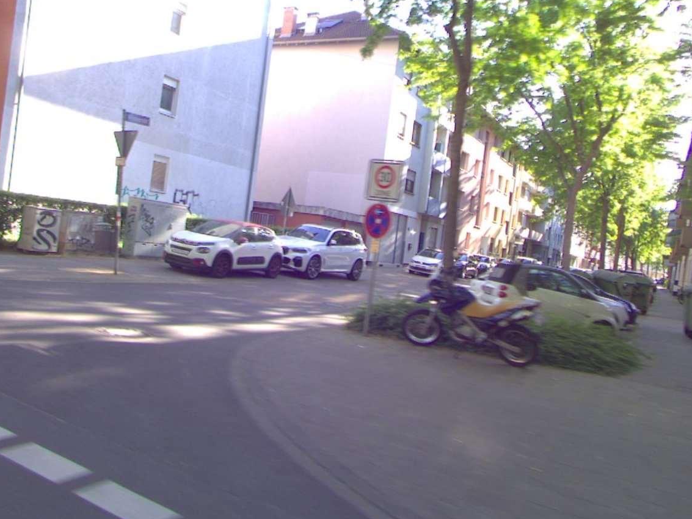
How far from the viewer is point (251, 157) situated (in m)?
26.4

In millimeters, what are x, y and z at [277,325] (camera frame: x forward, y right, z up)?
(10414, -1194, -1091)

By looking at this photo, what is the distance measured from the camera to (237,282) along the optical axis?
51.9ft

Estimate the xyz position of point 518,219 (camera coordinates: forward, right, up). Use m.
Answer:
(70.18, 19.56, 4.45)

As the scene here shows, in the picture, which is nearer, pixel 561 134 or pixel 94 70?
pixel 94 70

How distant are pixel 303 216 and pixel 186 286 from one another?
15.0m

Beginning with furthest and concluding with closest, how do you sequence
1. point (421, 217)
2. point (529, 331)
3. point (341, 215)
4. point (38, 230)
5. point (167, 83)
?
point (421, 217)
point (341, 215)
point (167, 83)
point (38, 230)
point (529, 331)

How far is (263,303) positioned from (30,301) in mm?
5191

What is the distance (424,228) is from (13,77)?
28.0 meters

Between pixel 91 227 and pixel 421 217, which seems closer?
pixel 91 227

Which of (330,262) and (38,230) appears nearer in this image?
(38,230)

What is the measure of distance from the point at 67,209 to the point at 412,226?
81.8ft

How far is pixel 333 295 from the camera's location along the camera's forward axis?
16.6 metres

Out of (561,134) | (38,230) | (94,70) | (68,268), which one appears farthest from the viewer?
(561,134)

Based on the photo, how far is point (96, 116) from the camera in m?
18.7

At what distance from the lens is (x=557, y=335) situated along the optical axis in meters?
10.2

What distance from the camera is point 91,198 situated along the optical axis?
62.1 ft

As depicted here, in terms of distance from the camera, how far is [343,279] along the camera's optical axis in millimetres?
21951

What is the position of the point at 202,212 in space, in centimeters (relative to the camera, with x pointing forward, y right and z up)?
(2393, -582, 181)

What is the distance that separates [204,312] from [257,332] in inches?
61.3

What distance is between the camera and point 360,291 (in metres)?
19.3

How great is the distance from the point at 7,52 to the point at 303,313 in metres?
11.4

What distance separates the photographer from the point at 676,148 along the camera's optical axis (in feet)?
30.6
